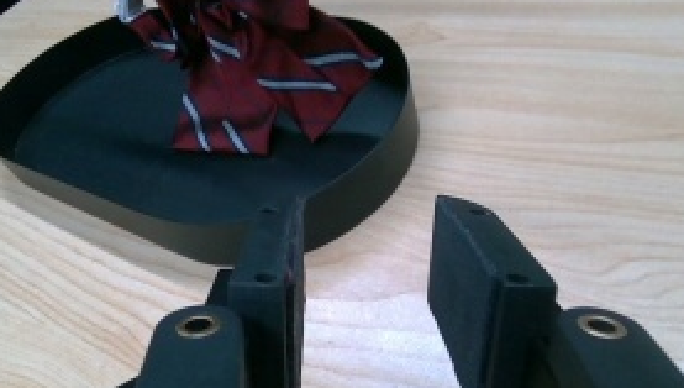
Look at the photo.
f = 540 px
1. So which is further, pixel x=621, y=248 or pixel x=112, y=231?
pixel x=112, y=231
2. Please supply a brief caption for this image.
Striped bow in a dark tray
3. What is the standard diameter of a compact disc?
12 centimetres
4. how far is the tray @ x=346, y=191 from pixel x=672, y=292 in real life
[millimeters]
120 millimetres
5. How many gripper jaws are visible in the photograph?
There are two gripper jaws visible.
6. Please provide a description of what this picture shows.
A two-jawed black gripper is positioned above a light wooden surface, near a dark, rounded tray that holds a dark red striped fabric item resembling a bow.
